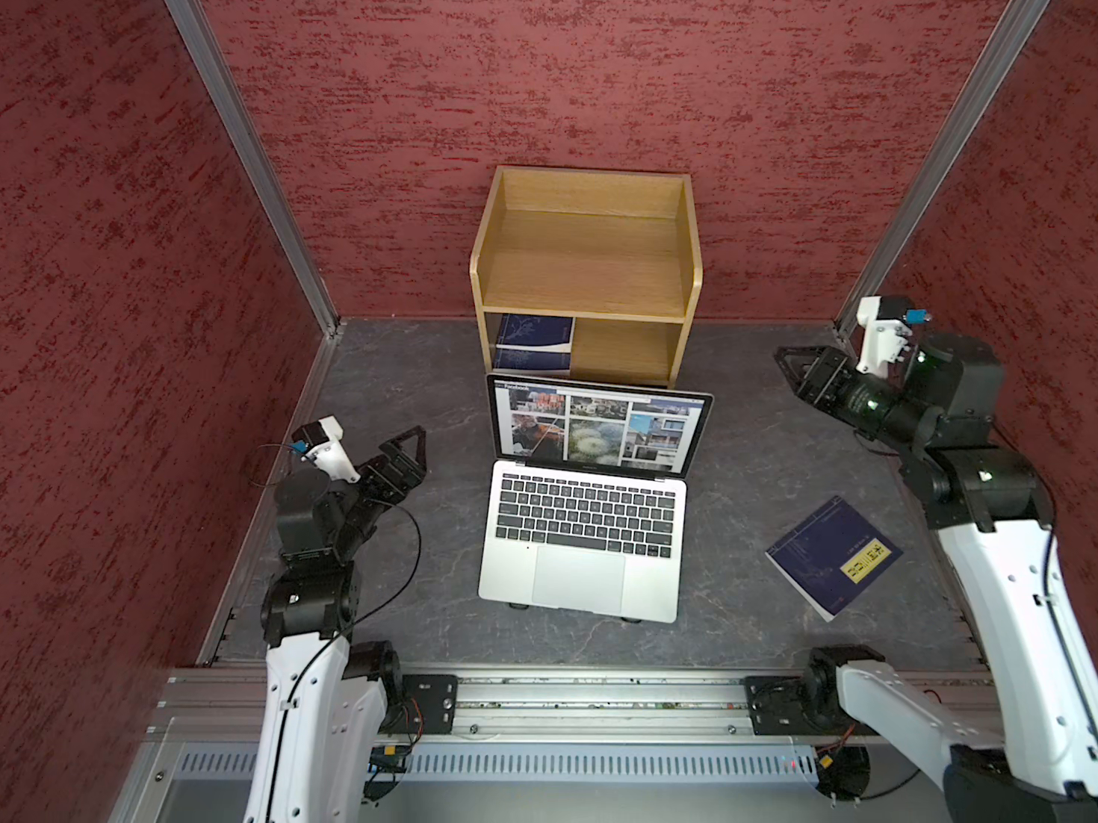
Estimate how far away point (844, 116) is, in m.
0.911
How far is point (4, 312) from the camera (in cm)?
54.2
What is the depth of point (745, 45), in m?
0.818
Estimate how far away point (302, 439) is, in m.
0.650
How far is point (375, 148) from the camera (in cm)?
95.0
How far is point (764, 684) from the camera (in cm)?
76.6
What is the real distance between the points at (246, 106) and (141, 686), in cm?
87.8
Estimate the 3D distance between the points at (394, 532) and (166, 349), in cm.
44.1
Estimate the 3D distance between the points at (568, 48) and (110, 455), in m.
0.837
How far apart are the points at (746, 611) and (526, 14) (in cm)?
95.6
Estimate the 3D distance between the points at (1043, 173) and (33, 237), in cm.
126.2
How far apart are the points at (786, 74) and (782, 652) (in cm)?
88.8
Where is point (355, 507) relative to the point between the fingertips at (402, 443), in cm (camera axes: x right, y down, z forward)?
-1.9, 5.8, -12.5
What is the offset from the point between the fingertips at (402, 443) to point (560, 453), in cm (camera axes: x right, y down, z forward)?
22.1, 2.5, 7.2
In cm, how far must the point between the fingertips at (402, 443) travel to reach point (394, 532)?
25.3
